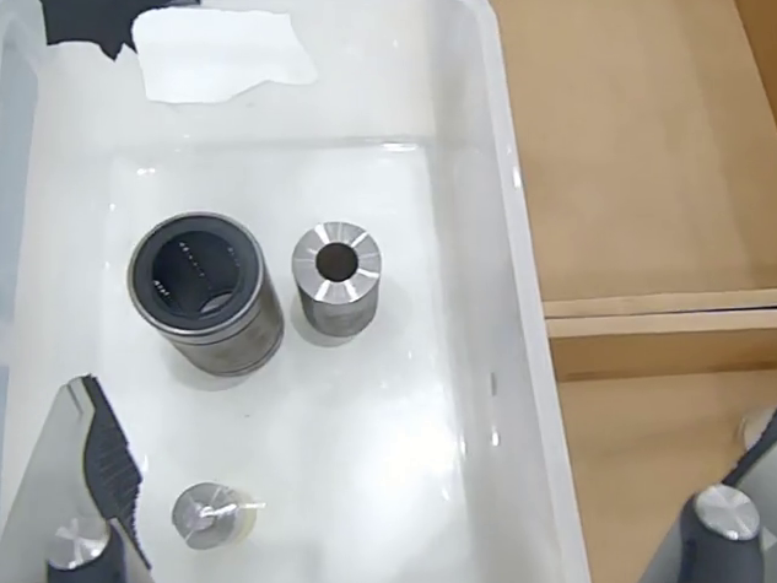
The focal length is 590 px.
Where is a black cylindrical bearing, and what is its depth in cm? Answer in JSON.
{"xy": [195, 280], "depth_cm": 26.4}
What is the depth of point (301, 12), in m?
0.239
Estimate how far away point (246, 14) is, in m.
0.236
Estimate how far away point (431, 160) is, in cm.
32.3
